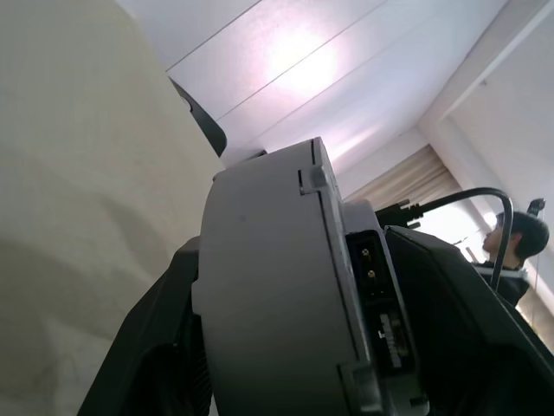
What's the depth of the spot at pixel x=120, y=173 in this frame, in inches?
Around 10.3 in.

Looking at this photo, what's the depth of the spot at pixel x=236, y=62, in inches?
Its depth is about 38.9 in.

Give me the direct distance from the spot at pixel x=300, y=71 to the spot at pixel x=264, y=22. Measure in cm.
Roughly 30.7 cm.

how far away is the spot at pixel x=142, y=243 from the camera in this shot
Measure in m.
It's about 0.229 m away.

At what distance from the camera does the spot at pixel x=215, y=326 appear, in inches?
I'd say 2.5 in.

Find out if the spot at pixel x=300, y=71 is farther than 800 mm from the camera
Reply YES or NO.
YES

